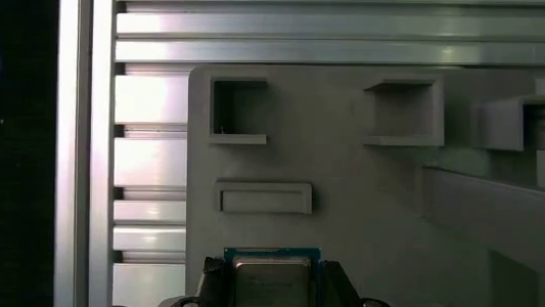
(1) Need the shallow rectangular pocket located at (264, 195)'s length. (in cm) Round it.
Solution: ~6 centimeters
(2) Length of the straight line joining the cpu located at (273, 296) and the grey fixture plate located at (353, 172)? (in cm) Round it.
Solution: ~12 centimeters
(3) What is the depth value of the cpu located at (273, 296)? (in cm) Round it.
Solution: ~15 centimeters
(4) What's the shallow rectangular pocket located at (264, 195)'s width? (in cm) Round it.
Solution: ~2 centimeters
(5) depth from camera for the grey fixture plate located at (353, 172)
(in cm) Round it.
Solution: ~25 centimeters
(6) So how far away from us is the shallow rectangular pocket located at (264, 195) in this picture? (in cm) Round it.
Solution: ~24 centimeters
